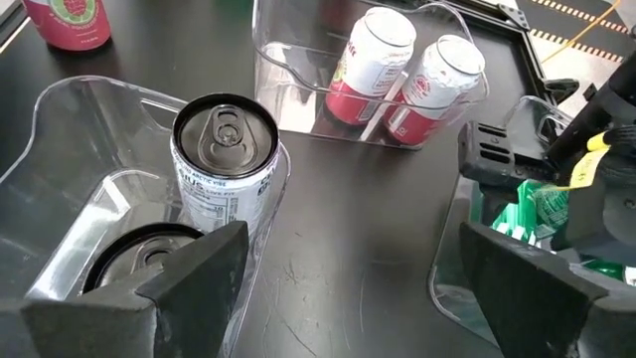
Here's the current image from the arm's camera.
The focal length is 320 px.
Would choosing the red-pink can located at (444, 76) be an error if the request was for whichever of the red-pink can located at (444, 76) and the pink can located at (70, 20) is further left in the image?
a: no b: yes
b
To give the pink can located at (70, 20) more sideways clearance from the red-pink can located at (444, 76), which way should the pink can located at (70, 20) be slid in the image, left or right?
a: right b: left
b
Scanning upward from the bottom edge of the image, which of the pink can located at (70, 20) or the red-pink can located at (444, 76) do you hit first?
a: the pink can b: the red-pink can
b
